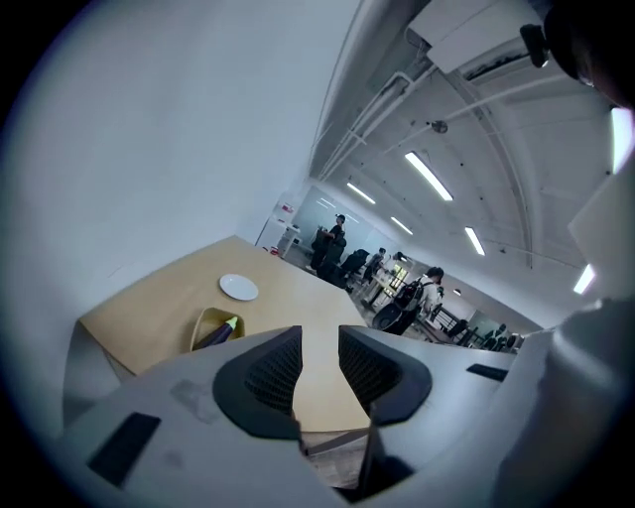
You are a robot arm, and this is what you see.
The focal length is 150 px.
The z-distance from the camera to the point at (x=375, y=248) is 18 feet.
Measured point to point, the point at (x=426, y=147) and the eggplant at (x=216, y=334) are 12 feet apart.
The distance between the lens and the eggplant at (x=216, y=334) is 1 foot.
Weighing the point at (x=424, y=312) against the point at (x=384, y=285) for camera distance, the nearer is the point at (x=424, y=312).
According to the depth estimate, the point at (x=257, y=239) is 7 feet from the camera.
